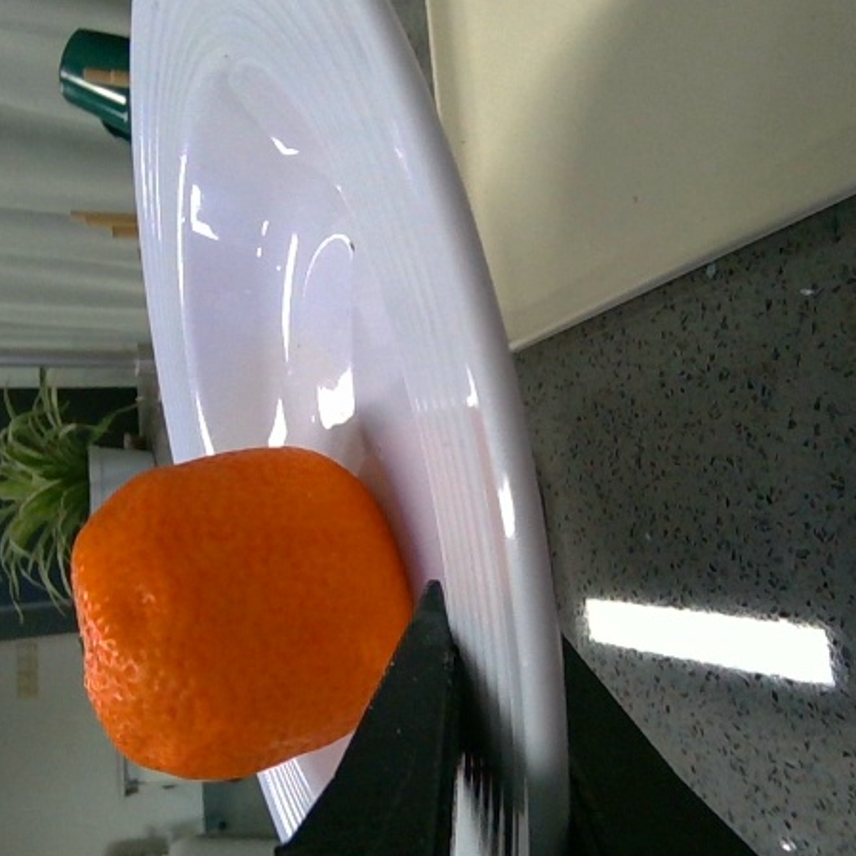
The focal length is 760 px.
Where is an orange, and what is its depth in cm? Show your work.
Location: (244, 595)
Opposite edges: (85, 649), (404, 575)
Apparent size = sqrt((404 - 85)^2 + (649 - 575)^2) = 327 px
True size: about 5.8 cm
Distance = focal length * true size / apparent size = 760 * 5.8 / 327 = 13.5 cm
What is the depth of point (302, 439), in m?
0.192
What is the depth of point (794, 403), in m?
0.197
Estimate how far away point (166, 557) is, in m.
0.131
